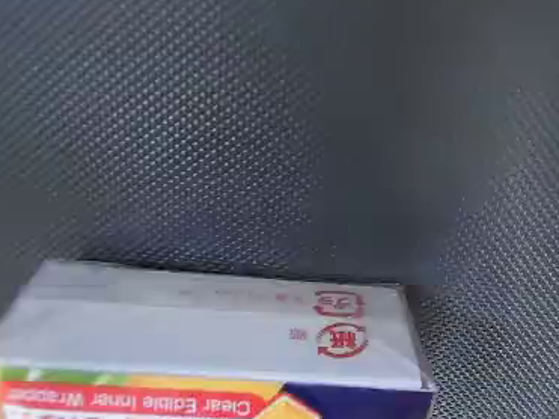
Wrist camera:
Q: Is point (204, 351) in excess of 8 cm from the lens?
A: no
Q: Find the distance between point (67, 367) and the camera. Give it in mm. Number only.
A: 42
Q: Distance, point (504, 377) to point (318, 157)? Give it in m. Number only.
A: 0.038
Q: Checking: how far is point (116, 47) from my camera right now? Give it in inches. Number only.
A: 2.1
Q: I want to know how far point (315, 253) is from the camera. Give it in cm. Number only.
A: 6.1
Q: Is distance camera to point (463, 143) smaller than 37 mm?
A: no
